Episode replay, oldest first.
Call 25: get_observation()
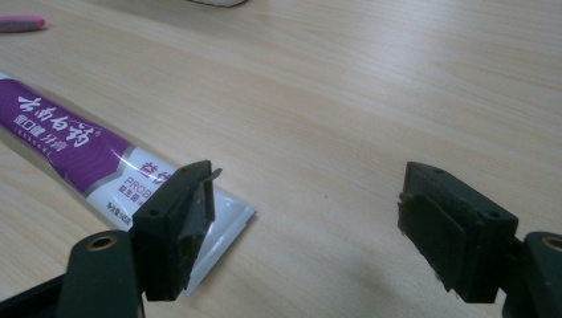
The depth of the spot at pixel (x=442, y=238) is 75 millimetres.
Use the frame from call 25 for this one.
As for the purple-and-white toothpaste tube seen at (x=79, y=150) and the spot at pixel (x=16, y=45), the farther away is the spot at pixel (x=16, y=45).
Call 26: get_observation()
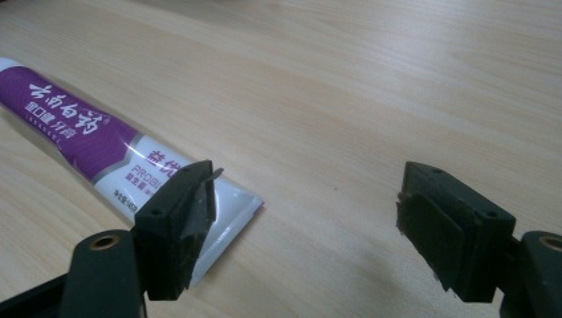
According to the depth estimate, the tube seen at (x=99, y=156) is 141 millimetres from the camera.
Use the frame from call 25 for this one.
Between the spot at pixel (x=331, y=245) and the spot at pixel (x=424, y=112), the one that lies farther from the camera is the spot at pixel (x=424, y=112).
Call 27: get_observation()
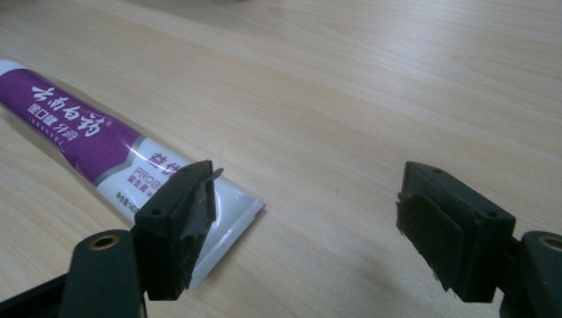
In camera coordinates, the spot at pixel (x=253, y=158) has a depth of 161 millimetres.
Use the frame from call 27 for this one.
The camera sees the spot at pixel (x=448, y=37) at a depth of 204 millimetres.
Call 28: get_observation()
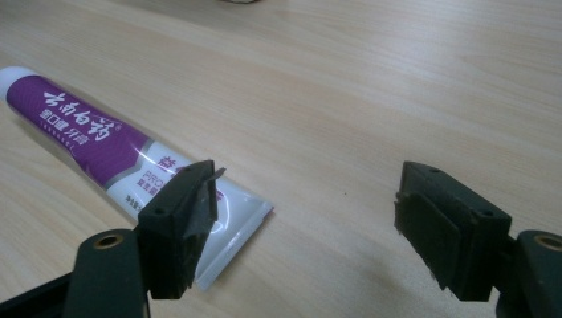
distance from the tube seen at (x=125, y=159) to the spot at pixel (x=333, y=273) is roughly 114 millimetres
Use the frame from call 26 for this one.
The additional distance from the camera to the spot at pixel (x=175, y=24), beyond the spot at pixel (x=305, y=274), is 114 millimetres.
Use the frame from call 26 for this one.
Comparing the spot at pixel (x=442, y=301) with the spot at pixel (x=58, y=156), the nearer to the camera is the spot at pixel (x=442, y=301).
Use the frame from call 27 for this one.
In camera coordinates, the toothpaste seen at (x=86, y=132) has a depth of 149 millimetres.
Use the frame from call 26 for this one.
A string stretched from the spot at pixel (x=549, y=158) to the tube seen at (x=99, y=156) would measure 223 millimetres.
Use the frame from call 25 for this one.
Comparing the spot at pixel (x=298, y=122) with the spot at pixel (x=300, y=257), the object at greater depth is the spot at pixel (x=298, y=122).
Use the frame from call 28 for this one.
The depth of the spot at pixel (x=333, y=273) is 125 millimetres.
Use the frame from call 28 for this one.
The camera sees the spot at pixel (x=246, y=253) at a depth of 134 millimetres.
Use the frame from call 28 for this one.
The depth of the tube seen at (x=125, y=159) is 144 millimetres.
